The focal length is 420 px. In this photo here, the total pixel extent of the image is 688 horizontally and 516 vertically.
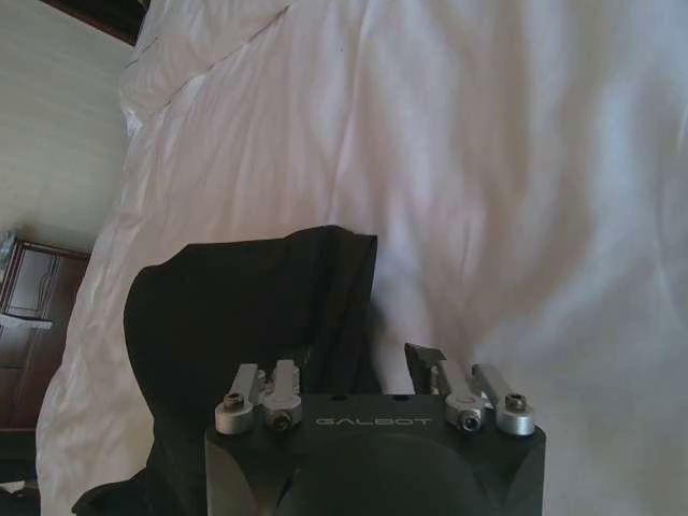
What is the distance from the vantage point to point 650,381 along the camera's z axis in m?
0.148

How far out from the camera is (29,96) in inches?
111.33

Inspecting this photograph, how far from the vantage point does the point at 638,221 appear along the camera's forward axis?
0.158 m

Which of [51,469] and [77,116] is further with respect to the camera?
[77,116]

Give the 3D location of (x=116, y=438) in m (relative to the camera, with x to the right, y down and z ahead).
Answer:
(-0.317, 0.253, 0.595)

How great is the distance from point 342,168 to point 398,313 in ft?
0.411

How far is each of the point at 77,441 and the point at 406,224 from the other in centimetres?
90.9

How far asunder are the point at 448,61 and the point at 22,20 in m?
3.635

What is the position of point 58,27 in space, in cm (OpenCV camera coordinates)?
(-193.9, -161.6, 288.7)

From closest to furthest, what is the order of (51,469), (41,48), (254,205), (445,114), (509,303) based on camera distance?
(509,303) → (445,114) → (254,205) → (51,469) → (41,48)

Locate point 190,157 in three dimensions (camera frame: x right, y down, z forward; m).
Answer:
(-0.225, -0.157, 0.637)

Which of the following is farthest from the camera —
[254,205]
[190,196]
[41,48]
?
[41,48]

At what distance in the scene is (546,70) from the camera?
19.9cm

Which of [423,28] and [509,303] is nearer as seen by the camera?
[509,303]

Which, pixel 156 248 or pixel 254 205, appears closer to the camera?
pixel 254 205

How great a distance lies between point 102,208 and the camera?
3.123 meters

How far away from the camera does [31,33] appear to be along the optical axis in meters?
2.810

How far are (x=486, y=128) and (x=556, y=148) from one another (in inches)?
1.73

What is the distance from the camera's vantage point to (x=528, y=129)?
0.201 meters

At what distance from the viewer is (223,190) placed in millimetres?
495

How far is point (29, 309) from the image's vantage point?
99.67 inches

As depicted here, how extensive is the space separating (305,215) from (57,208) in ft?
10.866

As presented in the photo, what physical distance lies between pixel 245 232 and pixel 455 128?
0.801 ft
